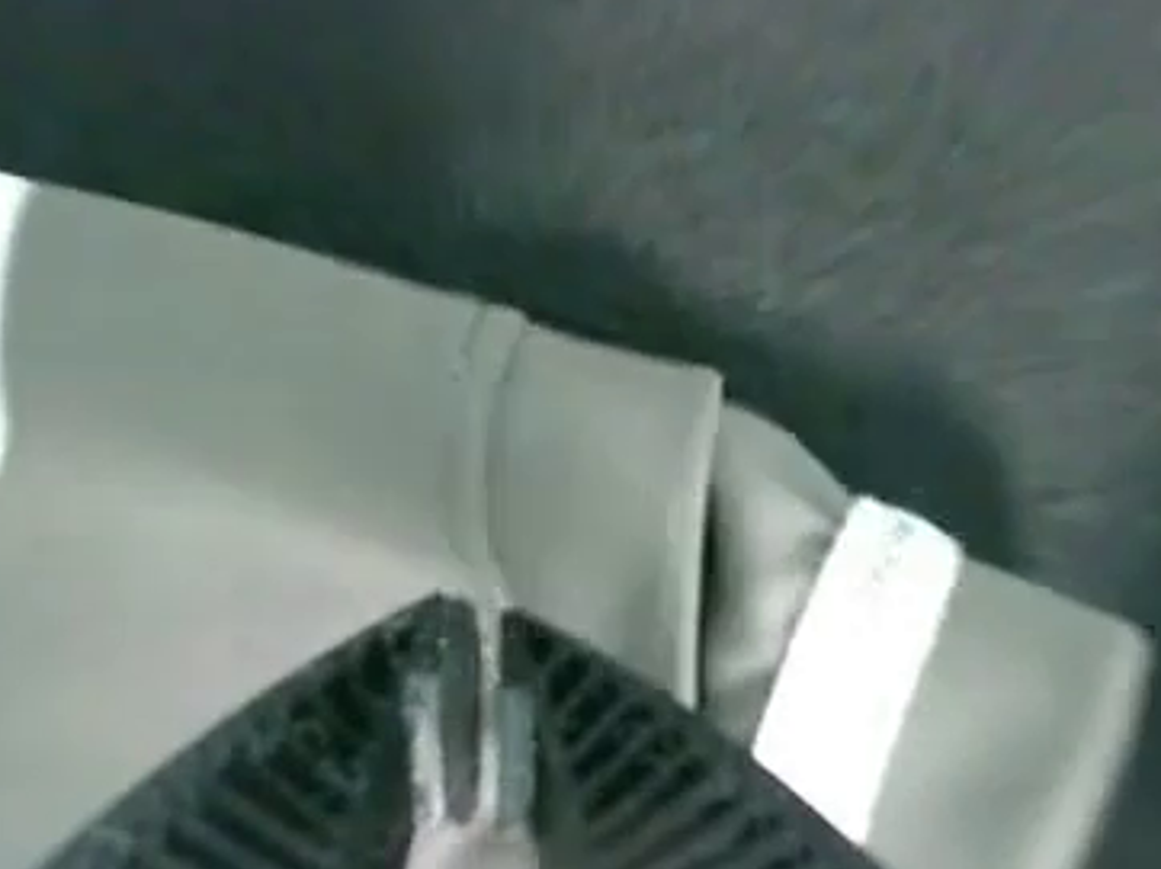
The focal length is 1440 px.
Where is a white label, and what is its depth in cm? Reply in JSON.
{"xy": [870, 623], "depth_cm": 14.0}
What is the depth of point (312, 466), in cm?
13.9
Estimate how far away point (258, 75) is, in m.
0.144
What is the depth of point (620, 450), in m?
0.135
